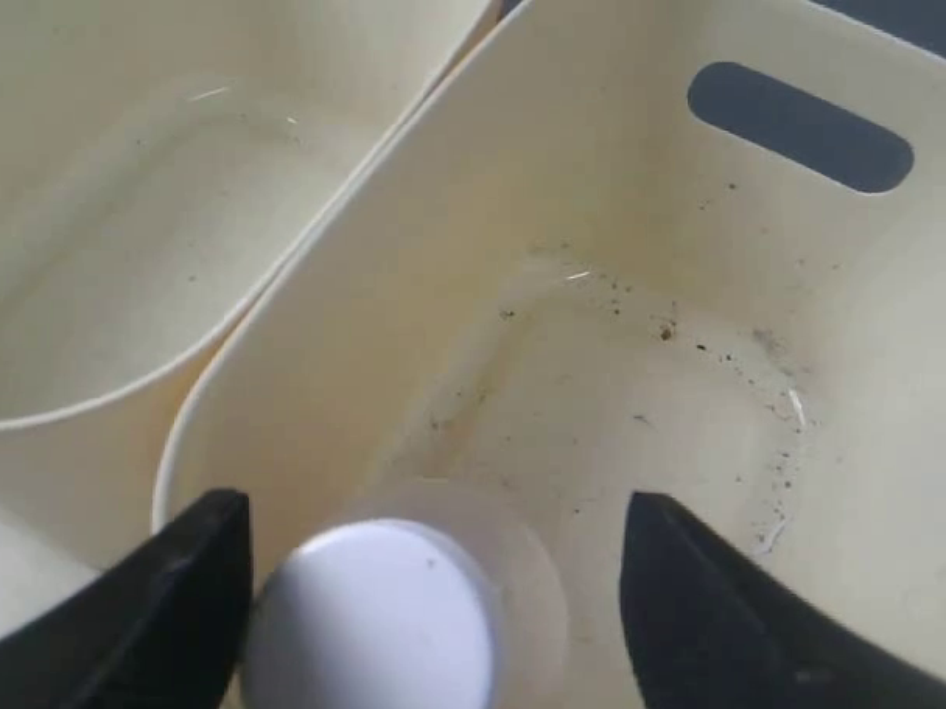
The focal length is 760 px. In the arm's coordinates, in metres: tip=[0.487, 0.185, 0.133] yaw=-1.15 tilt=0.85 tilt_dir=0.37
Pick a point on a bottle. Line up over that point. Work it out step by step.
Bottle: pixel (372, 628)
Spot straight below the gripper: (407, 654)
Offset right in the image ≈ -0.011 m
Offset up in the image ≈ -0.015 m (measured parallel to the ground, though from here the point appears above the landing spot)
Image right, in the arm's axes = (cos(yaw), sin(yaw)) = (cos(-1.15), sin(-1.15)) = (0.408, -0.913)
Image up, in the arm's axes = (-sin(yaw), cos(yaw)) = (0.913, 0.408)
Move = offset right * image right + offset up * image up = -0.011 * (0.408, -0.913) + (-0.015) * (0.913, 0.408) = (-0.018, 0.004) m
New position = tip + move = (0.487, 0.185) + (-0.018, 0.004) = (0.469, 0.189) m
Distance to move = sqrt((-0.018)^2 + 0.004^2) = 0.018 m
Already lined up (within 0.02 m)? 0.018 < 0.02, so yes
